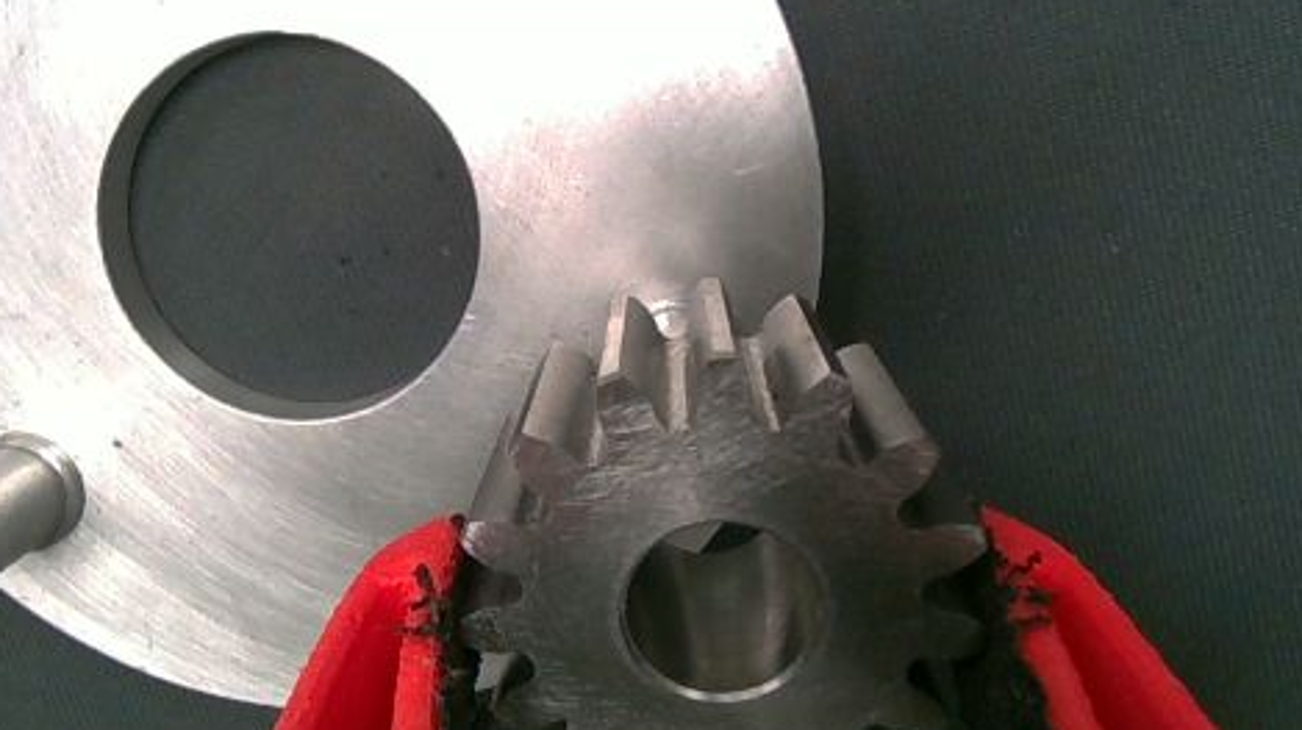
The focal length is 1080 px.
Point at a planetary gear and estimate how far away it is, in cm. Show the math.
Location: (678, 725)
Endpoints: (511, 461), (946, 664)
Apparent size = √((946 - 511)² + (664 - 461)²) = 480 px
Physical size ≈ 3.9 cm
Depth = focal length · physical size / apparent size = 1080 · 3.9 / 480 = 8.8 cm
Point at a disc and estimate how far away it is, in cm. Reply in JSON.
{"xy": [1, 142], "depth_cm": 13.8}
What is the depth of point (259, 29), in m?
0.134
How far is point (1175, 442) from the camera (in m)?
0.146
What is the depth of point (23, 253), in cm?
14.1
